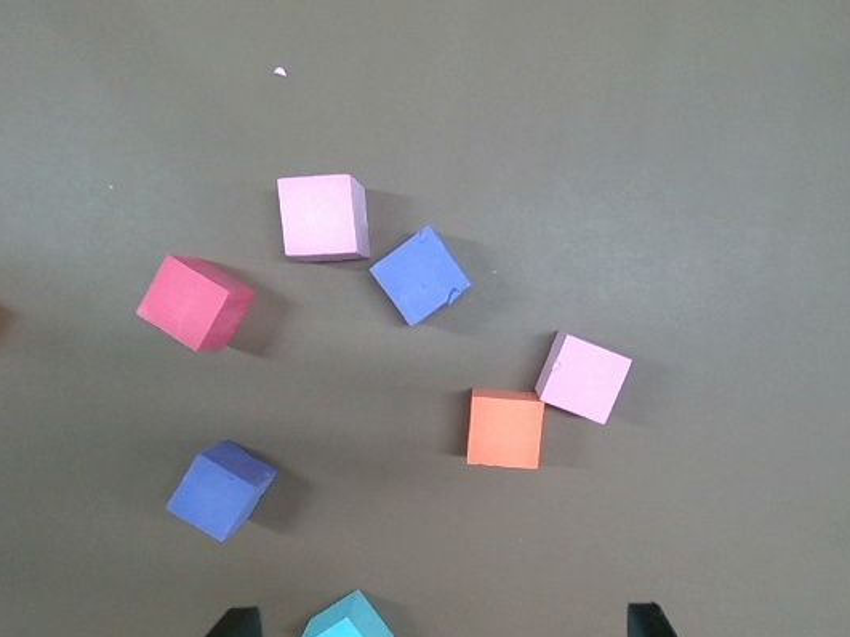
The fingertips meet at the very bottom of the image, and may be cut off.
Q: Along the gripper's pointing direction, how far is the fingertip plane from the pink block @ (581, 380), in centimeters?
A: 36.1 centimeters more.
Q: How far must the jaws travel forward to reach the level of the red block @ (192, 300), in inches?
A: Around 14.3 inches to go.
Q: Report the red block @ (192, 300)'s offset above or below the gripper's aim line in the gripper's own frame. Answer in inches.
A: You'd move 3.6 inches up.
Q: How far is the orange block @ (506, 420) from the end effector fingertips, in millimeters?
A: I estimate 364 millimeters.
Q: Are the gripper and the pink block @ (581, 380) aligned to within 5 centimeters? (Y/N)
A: N
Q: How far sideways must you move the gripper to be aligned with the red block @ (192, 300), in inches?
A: 9.1 inches to the left, approximately.
